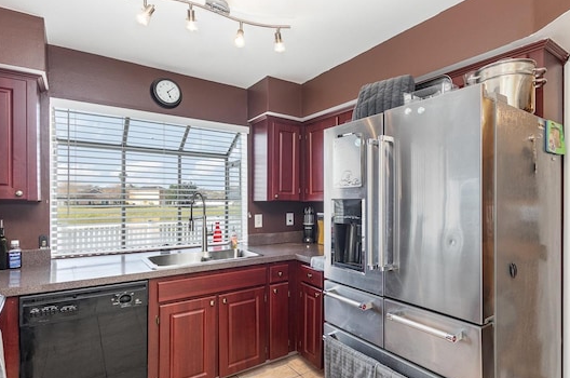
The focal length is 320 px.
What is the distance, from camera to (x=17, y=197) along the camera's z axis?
7.07 ft

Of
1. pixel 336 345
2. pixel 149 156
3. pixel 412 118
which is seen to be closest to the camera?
pixel 412 118

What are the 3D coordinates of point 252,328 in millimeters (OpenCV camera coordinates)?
(-256, 1112, 2561)

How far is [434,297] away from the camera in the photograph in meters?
1.33

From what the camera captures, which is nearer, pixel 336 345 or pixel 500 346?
pixel 500 346

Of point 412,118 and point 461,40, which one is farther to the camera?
point 461,40

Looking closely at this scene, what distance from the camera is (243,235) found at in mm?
3381

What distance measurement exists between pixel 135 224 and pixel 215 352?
4.21 feet

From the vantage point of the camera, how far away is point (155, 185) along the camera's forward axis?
9.78 feet

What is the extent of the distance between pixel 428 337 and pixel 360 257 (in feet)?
1.70

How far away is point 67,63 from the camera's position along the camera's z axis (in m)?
2.62

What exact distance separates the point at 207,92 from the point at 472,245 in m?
2.73

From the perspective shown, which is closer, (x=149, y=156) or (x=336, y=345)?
(x=336, y=345)

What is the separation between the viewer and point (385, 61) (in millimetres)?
2328

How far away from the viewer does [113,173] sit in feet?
9.28

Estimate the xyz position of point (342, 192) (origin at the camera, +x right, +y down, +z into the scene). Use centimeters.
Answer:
(32, 2, 177)

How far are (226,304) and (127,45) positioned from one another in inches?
82.1

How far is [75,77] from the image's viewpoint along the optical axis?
2641mm

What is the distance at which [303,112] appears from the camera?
3.26 m

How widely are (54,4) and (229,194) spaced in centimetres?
193

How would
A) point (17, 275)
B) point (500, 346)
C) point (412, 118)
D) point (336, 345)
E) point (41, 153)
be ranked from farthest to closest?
1. point (41, 153)
2. point (17, 275)
3. point (336, 345)
4. point (412, 118)
5. point (500, 346)

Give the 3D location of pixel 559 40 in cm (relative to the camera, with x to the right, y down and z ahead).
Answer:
(138, -75, 157)

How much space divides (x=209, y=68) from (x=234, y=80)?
33 centimetres
